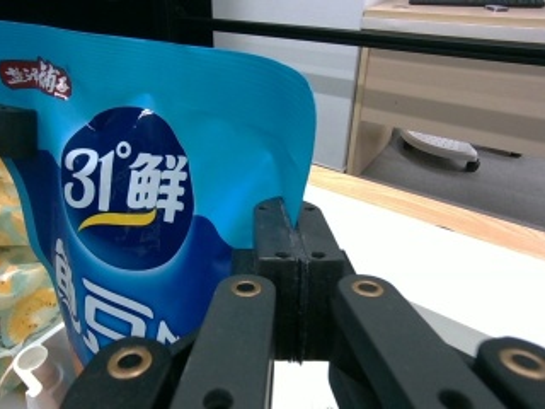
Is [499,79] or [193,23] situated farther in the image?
[193,23]

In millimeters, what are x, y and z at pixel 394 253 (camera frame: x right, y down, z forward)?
(136, 55, 424)

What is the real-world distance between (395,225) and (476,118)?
1083 mm

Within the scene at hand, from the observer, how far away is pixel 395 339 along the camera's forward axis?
0.185ft

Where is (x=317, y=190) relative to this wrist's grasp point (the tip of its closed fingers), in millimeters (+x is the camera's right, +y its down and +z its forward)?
(62, -27, 428)

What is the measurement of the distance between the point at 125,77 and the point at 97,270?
0.293 ft

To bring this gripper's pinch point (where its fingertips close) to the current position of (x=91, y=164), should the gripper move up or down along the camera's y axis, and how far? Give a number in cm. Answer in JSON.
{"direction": "up", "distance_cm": 2.4}

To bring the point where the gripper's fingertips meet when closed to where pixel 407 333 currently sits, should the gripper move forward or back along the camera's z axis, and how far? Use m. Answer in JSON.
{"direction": "back", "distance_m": 0.054}

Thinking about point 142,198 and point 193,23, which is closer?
point 142,198

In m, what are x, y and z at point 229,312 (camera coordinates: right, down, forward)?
(-0.008, 0.019, 0.064)

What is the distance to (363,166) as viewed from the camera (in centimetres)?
182.1

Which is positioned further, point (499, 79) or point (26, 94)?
point (499, 79)

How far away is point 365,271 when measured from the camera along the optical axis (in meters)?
0.395

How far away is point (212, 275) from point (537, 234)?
49.3 centimetres

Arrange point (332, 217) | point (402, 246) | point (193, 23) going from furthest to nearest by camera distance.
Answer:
point (193, 23) > point (332, 217) > point (402, 246)

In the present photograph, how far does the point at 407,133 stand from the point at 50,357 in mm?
2004

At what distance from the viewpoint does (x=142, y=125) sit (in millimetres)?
150

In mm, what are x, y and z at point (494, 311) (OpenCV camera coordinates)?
(207, 99, 355)

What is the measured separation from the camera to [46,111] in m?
0.159

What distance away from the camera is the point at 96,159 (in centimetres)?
15.8

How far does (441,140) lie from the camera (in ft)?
6.191

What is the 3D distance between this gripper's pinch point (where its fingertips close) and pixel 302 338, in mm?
38

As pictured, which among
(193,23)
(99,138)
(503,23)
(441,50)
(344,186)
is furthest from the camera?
(193,23)

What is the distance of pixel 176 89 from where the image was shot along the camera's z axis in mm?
127

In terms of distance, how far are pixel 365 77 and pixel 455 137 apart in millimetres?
406

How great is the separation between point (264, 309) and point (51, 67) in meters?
0.147

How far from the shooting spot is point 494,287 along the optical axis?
383 millimetres
